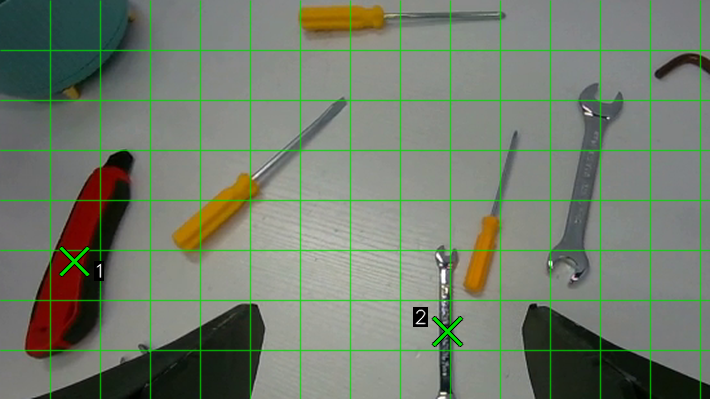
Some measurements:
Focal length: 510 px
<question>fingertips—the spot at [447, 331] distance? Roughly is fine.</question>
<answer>16 centimetres.</answer>
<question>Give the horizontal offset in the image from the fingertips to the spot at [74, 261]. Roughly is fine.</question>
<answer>21 centimetres to the left.</answer>
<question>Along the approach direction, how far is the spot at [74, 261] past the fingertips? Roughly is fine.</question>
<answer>13 centimetres.</answer>
